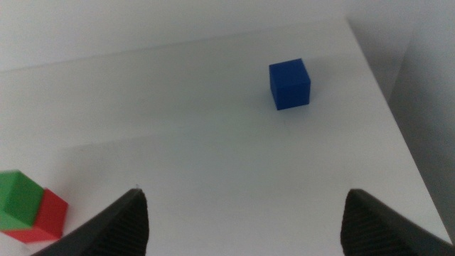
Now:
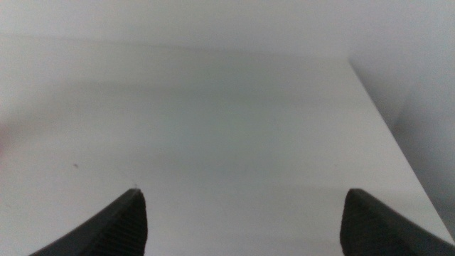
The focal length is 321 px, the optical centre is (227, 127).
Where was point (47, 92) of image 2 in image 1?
[96, 142]
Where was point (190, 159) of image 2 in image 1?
[230, 189]
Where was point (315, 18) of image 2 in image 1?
out of view
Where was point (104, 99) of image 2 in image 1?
[143, 137]
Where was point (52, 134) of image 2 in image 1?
[116, 187]
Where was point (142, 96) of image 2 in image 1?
[173, 125]
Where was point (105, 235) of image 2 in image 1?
on the gripper
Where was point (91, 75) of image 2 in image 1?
[124, 109]
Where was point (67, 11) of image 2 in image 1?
[78, 41]
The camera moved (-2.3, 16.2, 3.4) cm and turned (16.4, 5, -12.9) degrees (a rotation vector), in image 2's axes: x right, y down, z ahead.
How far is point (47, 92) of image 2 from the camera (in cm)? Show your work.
In image 1: (96, 142)
Lens distortion: small
Without the rotation = (96, 142) rotated by (-16.4, -5, 12.9) degrees = (45, 203)
Shift in y = 203 - 92 = 111 px
Pixels from centre = 203 - 127 = 76 px
Depth = (focal length * move down - pixels from centre * move ahead) / shift = (321 * 16.2 - 76 * 3.4) / 111 = (5200.2 - 258.4) / 111 = 4941.8 / 111 = 44.5 cm
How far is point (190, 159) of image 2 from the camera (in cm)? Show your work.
In image 1: (230, 189)
Lens distortion: small
Without the rotation = (230, 189) rotated by (-16.4, -5, 12.9) degrees = (174, 288)
Shift in y = 288 - 159 = 129 px
Pixels from centre = 288 - 127 = 161 px
Depth = (focal length * move down - pixels from centre * move ahead) / shift = (321 * 16.2 - 161 * 3.4) / 129 = (5200.2 - 547.4) / 129 = 4652.8 / 129 = 36.1 cm
